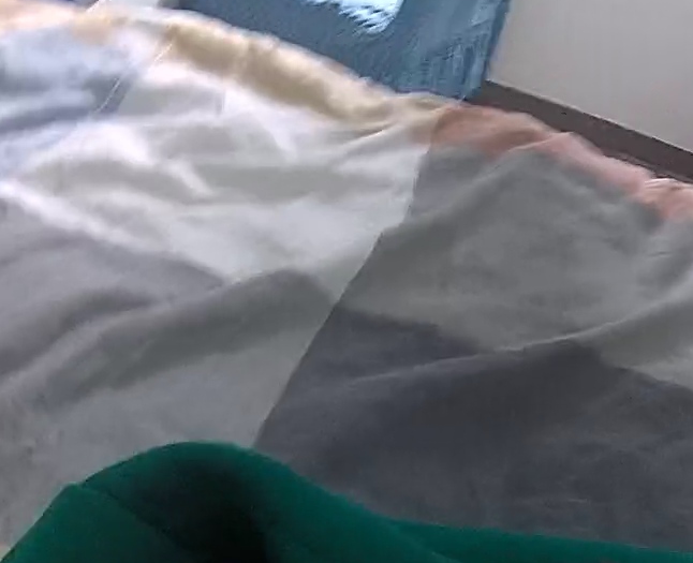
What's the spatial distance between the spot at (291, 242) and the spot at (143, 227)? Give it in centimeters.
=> 6.0 cm
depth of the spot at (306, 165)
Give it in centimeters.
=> 37.3 cm
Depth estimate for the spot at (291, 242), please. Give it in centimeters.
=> 32.8 cm
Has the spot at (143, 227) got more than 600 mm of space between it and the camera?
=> no
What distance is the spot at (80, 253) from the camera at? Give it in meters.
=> 0.294 m
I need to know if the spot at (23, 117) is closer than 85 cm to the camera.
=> yes
